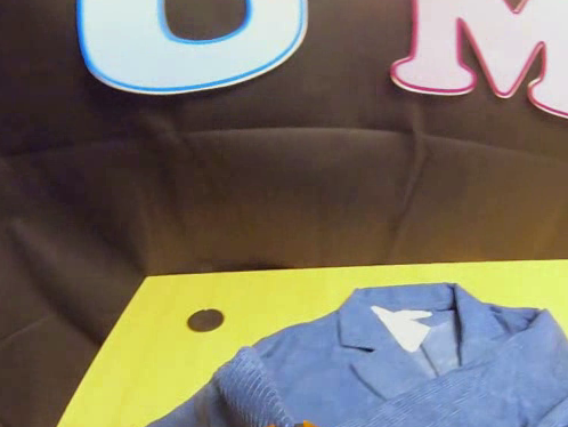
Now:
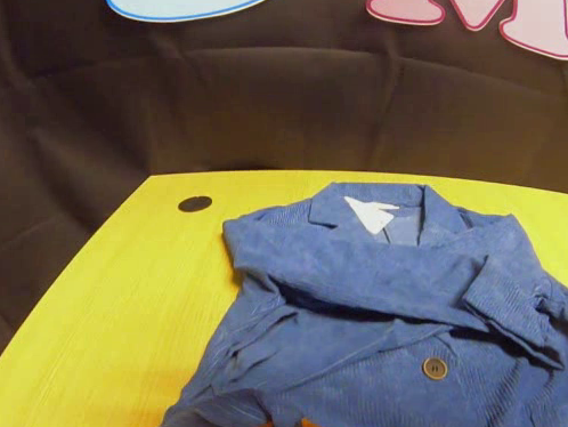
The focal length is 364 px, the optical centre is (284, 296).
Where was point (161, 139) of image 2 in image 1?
[156, 234]
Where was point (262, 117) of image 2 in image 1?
[274, 210]
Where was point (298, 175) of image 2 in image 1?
[313, 275]
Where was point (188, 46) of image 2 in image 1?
[188, 126]
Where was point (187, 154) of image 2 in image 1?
[186, 251]
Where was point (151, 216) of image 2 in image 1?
[158, 335]
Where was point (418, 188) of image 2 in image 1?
[447, 288]
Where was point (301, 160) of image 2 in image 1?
[315, 257]
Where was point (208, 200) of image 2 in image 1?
[219, 315]
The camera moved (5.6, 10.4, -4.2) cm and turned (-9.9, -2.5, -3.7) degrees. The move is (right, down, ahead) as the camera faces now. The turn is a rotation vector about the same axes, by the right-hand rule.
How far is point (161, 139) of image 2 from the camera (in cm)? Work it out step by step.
Same point in image 1: (156, 234)
Lens distortion: too large to triangulate
Depth ~ 58.3 cm
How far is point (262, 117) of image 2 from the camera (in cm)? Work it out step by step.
Same point in image 1: (274, 210)
Lens distortion: too large to triangulate
Depth ~ 54.4 cm
